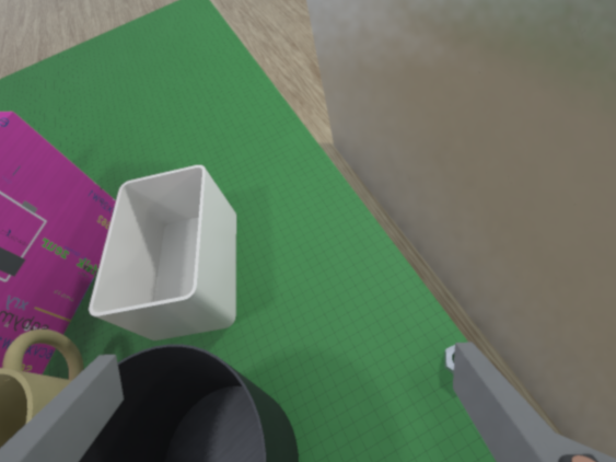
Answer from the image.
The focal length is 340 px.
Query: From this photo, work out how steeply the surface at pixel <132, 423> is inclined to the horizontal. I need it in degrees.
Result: 85°.
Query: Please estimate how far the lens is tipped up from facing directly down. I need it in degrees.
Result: 32°.
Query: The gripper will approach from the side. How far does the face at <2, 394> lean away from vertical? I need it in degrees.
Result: 0°.
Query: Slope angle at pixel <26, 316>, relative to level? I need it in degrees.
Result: 90°.
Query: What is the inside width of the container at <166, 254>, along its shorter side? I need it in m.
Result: 0.077 m.
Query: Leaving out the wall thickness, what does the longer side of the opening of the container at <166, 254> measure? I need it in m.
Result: 0.120 m.
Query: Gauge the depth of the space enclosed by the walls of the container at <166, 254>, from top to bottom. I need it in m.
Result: 0.071 m.
